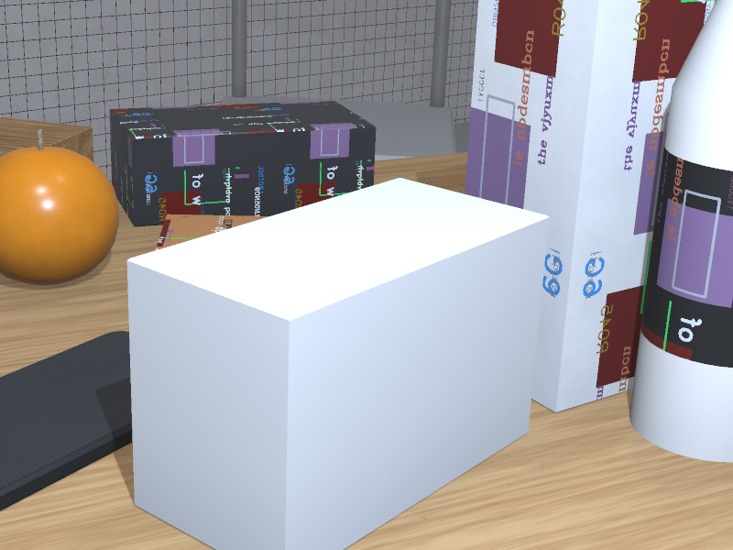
The box seen at (331, 363) further away than the spot at (294, 0)?

nope

How far away does the spot at (349, 101) sit from the point where this was shot (centimeters)?

228.7 centimeters

The spot at (443, 380) or the spot at (434, 48), which one's closer?

the spot at (443, 380)

how far away is the spot at (626, 269) from the camera in this shot
I need it in centimeters.

49.1 centimeters

